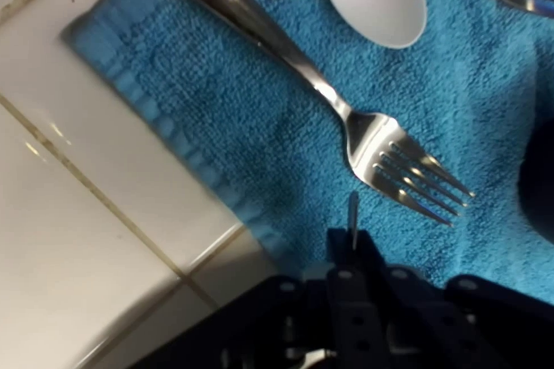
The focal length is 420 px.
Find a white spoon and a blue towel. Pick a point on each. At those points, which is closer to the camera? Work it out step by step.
White spoon: pixel (389, 20), depth ≈ 16.8 cm
Blue towel: pixel (502, 67), depth ≈ 19.6 cm
Comparison: 16.8 < 19.6
Closer: white spoon
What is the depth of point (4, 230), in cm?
14.8
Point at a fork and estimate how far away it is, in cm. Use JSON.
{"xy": [391, 163], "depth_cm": 18.6}
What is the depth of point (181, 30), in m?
0.150
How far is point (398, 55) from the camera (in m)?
0.177
